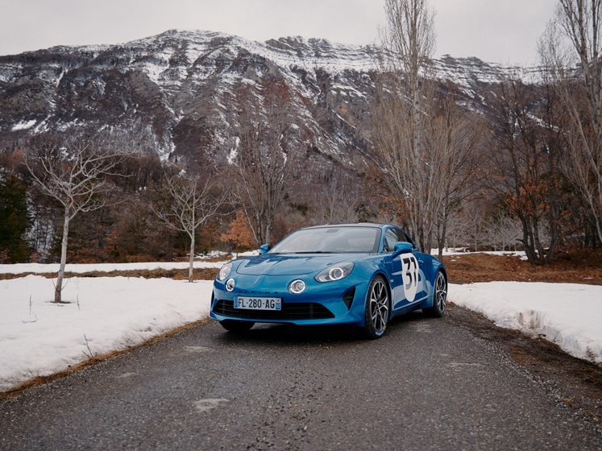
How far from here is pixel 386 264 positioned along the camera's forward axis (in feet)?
16.0

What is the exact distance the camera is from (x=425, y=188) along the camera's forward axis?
601 inches

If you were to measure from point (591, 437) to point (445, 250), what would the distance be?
170ft

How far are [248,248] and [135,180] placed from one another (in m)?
23.7

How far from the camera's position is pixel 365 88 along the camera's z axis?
1787 cm

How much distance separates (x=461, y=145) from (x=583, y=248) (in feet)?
34.5

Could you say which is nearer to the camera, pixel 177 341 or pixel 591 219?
pixel 177 341

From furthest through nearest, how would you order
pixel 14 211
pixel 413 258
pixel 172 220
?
pixel 14 211, pixel 172 220, pixel 413 258

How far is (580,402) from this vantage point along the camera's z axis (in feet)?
8.52

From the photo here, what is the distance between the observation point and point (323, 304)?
13.6 feet

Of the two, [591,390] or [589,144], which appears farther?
[589,144]

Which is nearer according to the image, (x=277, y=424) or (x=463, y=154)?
(x=277, y=424)

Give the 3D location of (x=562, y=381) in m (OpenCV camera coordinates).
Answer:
(1.97, 1.17, 3.03)

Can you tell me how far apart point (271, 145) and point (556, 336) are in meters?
14.7

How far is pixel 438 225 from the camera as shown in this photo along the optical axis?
724 inches

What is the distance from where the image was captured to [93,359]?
3747mm

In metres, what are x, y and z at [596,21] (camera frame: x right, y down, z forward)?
(11.96, -8.26, 16.23)

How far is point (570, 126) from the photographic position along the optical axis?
681 inches

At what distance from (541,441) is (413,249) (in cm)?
375

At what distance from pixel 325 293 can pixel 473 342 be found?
177cm

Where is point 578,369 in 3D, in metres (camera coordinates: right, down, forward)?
(2.30, 1.19, 3.33)

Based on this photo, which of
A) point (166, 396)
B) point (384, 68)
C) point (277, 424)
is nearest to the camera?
point (277, 424)

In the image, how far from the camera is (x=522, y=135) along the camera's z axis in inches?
785
